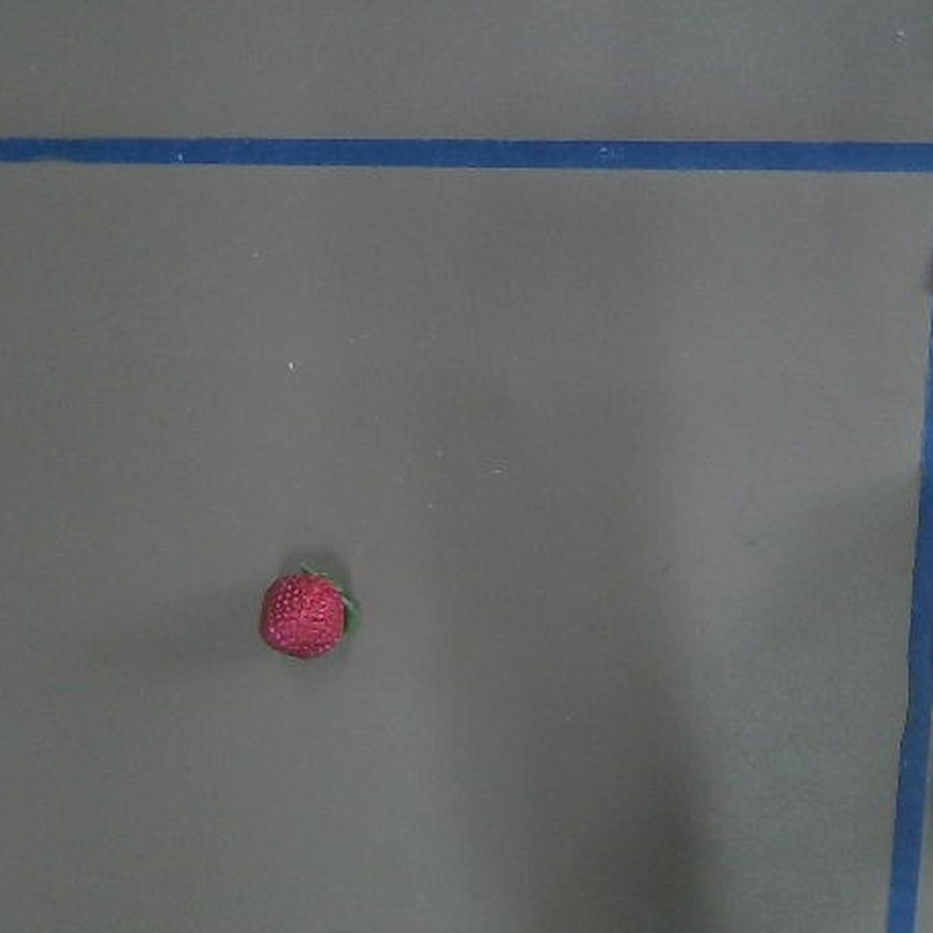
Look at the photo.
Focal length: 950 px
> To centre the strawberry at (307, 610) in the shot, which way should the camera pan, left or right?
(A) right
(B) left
(B)
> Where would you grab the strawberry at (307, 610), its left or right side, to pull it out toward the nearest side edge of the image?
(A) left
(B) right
(A)
